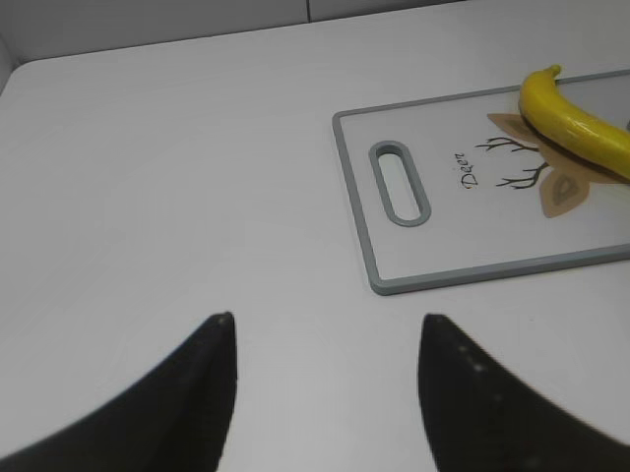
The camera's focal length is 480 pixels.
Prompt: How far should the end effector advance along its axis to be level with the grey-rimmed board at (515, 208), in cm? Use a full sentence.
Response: Only counting the approach direction, the grey-rimmed board at (515, 208) is forward of the fingertip plane by 29.7 cm.

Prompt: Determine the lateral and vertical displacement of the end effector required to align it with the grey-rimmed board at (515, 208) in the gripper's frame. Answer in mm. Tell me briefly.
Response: It's 167 mm to the right and 64 mm down.

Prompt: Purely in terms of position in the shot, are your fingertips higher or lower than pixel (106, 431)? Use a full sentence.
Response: In the shot, the fingertips appear higher than pixel (106, 431).

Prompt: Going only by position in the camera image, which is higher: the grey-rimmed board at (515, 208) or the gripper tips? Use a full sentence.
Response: In the camera image, the grey-rimmed board at (515, 208) appears higher than the gripper tips.

